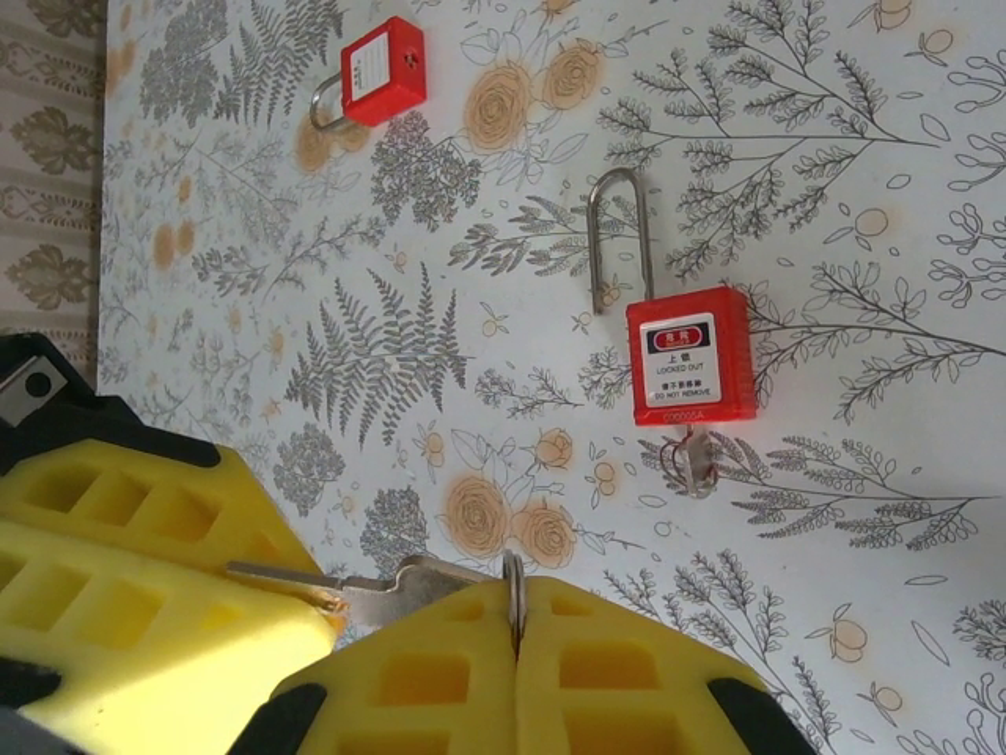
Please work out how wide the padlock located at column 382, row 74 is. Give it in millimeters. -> 42
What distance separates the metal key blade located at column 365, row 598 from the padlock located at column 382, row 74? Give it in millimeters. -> 283
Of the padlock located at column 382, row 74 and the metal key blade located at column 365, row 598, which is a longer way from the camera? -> padlock
